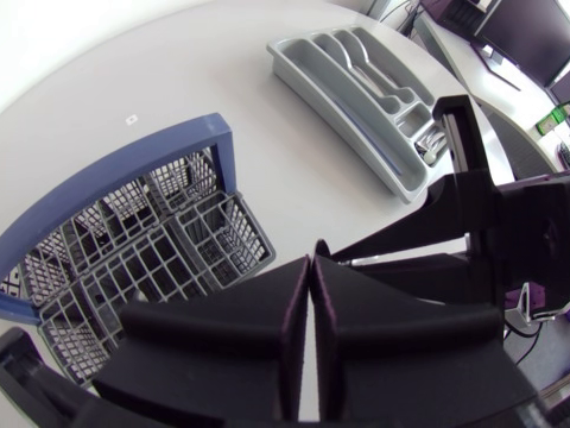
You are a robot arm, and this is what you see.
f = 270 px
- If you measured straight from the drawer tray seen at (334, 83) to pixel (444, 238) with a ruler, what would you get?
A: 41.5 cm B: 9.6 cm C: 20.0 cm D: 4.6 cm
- A
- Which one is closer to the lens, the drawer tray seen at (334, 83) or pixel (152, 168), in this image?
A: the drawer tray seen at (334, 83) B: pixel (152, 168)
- B
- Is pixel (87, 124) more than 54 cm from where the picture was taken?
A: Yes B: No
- B
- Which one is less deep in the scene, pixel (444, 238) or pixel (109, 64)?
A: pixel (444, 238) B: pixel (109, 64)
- A
